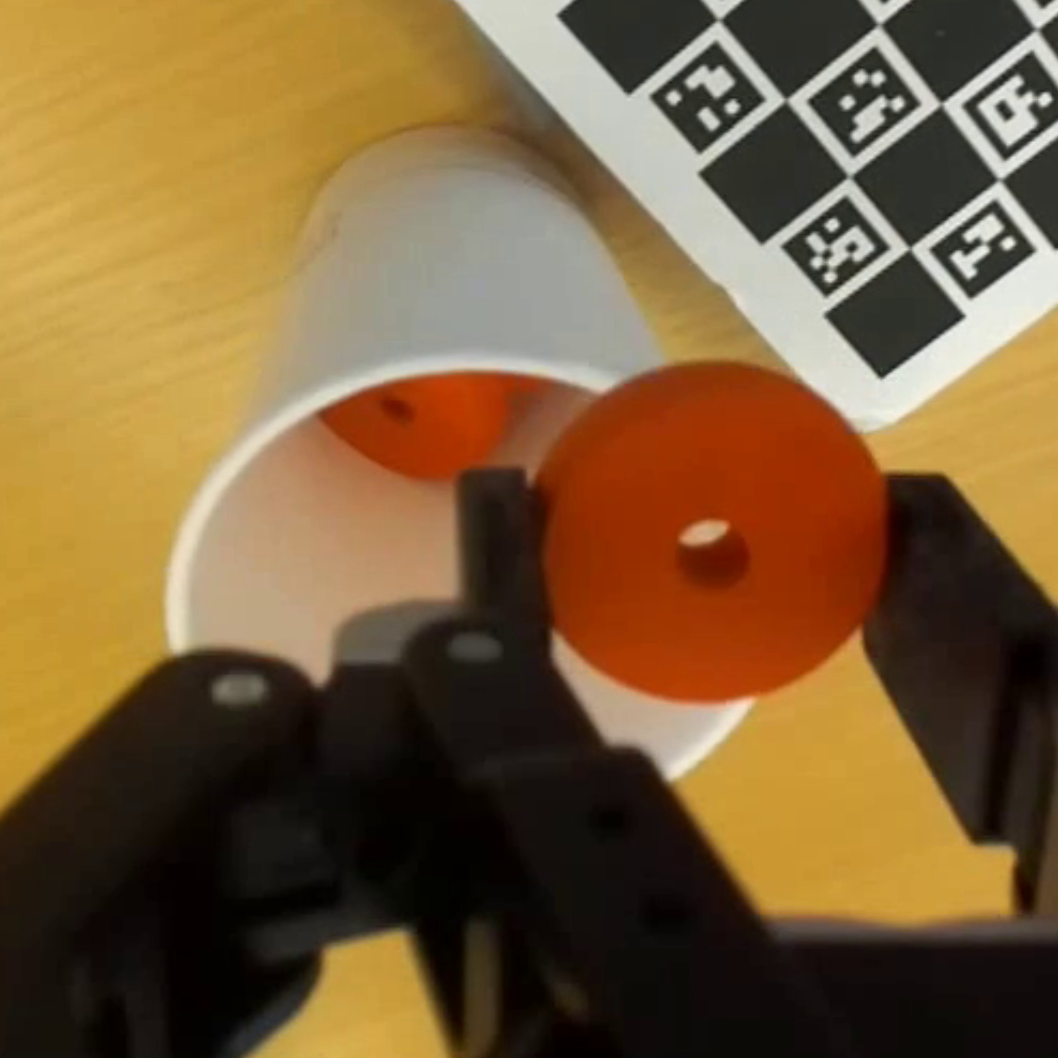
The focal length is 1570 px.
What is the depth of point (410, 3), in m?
0.286
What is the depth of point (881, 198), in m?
0.288
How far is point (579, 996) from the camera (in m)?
0.082
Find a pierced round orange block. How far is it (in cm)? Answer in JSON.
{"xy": [709, 485], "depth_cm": 15.6}
